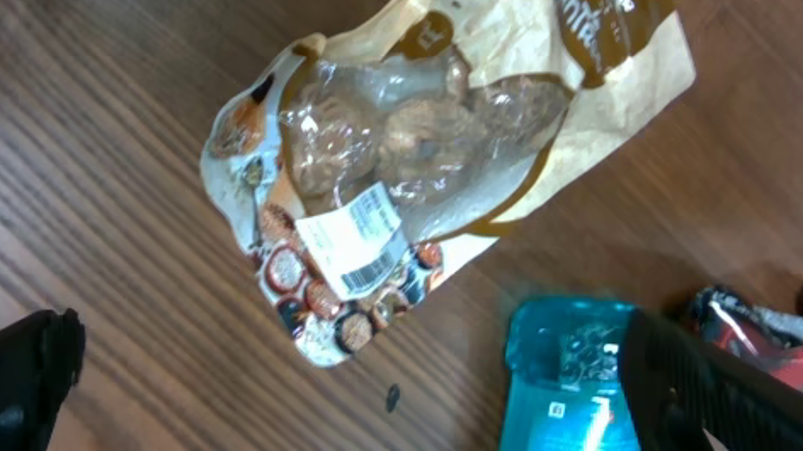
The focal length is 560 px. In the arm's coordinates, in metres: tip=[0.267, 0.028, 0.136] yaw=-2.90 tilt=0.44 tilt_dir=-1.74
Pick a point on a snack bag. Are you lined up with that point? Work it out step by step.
Snack bag: at (415, 125)
Spot straight below the gripper: (287, 214)
Error right in the picture ~ 0.049 m
Error up in the picture ~ 0.035 m
Picture right, in the arm's axes = (cos(yaw), sin(yaw)) = (cos(-2.90), sin(-2.90)) = (-0.971, -0.239)
Picture up, in the arm's axes = (-sin(yaw), cos(yaw)) = (0.239, -0.971)
Move = error right * picture right + error up * picture up = 0.049 * (-0.971, -0.239) + 0.035 * (0.239, -0.971) = (-0.039, -0.046) m
Target = tip + move = (0.267, 0.028) + (-0.039, -0.046) = (0.228, -0.018) m
Distance to move = sqrt((-0.039)**2 + (-0.046)**2) = 0.060 m
Lined up (within 0.02 m)? 0.060 >= 0.02, so no
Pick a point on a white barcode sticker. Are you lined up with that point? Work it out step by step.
White barcode sticker: at (354, 239)
Spot straight below the gripper: (287, 214)
Error right in the picture ~ 0.026 m
Error up in the picture ~ -0.011 m
Picture right, in the arm's axes = (cos(yaw), sin(yaw)) = (cos(-2.90), sin(-2.90)) = (-0.971, -0.239)
Picture up, in the arm's axes = (-sin(yaw), cos(yaw)) = (0.239, -0.971)
Move = error right * picture right + error up * picture up = 0.026 * (-0.971, -0.239) + (-0.011) * (0.239, -0.971) = (-0.028, 0.004) m
Target = tip + move = (0.267, 0.028) + (-0.028, 0.004) = (0.239, 0.032) m
Distance to move = sqrt((-0.028)**2 + 0.004**2) = 0.028 m
Lined up (within 0.02 m)? 0.028 >= 0.02, so no
